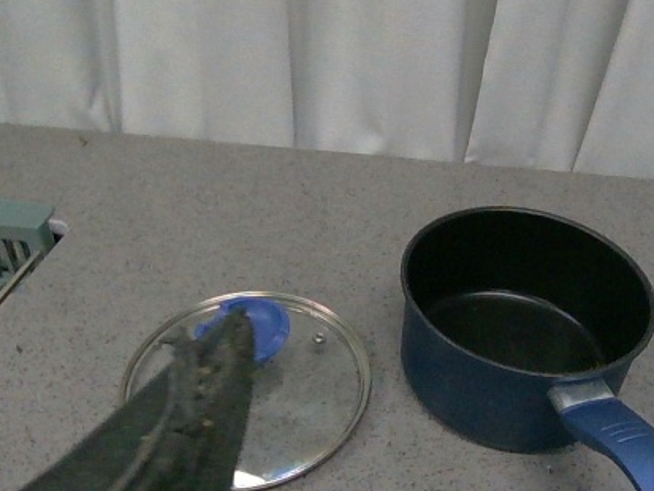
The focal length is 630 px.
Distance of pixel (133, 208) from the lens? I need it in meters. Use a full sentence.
In camera coordinates, pixel (133, 208) has a depth of 0.638 meters.
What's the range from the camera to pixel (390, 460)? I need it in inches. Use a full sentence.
Seen from the camera, pixel (390, 460) lies at a depth of 15.9 inches.
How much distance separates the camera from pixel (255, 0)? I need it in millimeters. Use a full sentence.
From where the picture was taken, pixel (255, 0) is about 636 millimeters away.
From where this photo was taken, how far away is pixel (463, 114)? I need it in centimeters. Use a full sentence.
Measured from the camera, pixel (463, 114) is 68.2 centimeters away.
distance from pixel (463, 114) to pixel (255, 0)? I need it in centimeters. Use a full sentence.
A string stretched from pixel (463, 114) to pixel (255, 0) would measure 24.9 centimeters.
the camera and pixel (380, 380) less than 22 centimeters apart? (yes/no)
No.
